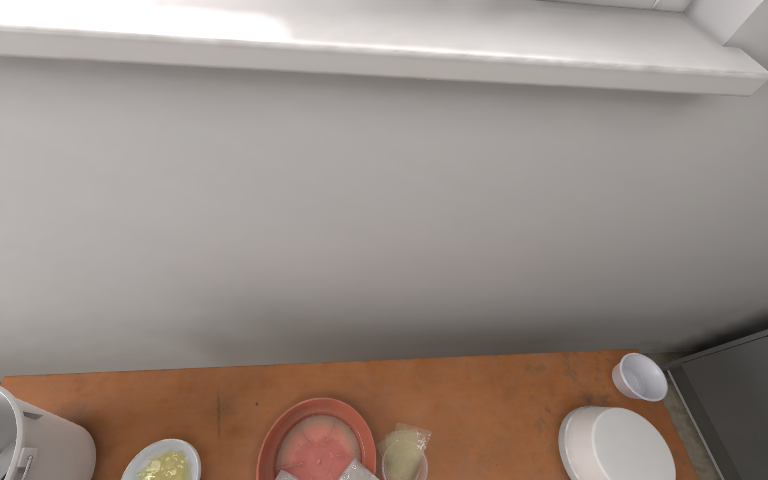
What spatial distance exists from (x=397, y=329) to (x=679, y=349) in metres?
1.583

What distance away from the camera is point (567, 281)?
3.154 feet

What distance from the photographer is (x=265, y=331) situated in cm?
113.0

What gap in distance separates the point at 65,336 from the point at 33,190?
76.3 cm

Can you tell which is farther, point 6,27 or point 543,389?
point 543,389

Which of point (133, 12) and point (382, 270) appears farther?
point (382, 270)

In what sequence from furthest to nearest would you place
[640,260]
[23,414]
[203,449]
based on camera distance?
[640,260]
[203,449]
[23,414]

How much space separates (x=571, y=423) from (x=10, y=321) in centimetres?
149.1

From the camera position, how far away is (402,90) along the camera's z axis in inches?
17.25

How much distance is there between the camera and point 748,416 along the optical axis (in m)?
1.325

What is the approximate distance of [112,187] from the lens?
54.5 cm

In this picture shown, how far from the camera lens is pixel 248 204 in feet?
1.970

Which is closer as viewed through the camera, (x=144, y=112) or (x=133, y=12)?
(x=133, y=12)

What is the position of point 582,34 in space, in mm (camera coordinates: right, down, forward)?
(232, -240, 399)

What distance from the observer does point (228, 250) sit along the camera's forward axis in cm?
71.7

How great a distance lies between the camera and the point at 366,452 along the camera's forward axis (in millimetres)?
757

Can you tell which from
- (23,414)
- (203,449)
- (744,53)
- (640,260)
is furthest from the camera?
(640,260)

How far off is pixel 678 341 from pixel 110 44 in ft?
7.189

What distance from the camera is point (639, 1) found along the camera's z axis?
0.448 metres

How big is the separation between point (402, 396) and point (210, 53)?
0.800 metres

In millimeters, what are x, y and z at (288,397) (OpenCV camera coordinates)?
(-230, 380, 824)

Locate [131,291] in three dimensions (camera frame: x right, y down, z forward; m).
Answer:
(-0.619, 0.126, 0.838)

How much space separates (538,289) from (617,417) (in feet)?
1.146
